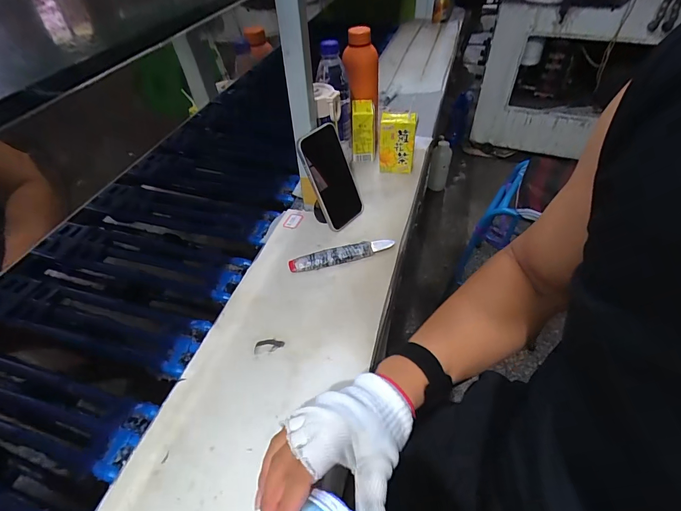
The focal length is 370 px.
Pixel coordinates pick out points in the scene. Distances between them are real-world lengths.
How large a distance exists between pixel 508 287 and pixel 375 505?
0.819 feet

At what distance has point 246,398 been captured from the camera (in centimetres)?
43.1

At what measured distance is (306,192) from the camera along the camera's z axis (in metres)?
0.656

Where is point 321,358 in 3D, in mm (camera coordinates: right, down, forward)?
(-24, 131, 464)

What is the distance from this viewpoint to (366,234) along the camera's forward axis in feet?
2.015

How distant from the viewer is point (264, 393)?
43.5 centimetres

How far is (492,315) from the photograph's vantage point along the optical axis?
393 millimetres

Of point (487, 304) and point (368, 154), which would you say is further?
point (368, 154)

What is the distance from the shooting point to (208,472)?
15.03 inches

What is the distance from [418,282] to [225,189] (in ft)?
2.641

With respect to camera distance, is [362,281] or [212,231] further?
[212,231]

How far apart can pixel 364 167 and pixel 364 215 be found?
6.19 inches

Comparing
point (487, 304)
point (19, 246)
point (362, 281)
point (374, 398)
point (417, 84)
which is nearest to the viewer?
point (374, 398)

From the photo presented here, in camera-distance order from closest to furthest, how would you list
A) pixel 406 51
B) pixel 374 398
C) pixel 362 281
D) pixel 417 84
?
pixel 374 398 → pixel 362 281 → pixel 417 84 → pixel 406 51

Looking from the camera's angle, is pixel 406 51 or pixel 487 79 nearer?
pixel 406 51

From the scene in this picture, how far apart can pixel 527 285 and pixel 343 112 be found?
1.499 feet

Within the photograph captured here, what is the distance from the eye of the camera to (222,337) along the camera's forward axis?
49.2 centimetres

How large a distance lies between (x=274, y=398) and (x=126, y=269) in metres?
0.463

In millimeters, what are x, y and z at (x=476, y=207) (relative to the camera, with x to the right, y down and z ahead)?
(652, -231, 1754)

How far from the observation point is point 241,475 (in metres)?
0.378

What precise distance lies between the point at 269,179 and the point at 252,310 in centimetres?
43.4

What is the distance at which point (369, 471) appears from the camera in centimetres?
31.1

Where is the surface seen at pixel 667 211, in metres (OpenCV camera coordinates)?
(0.224, -0.030, 0.251)
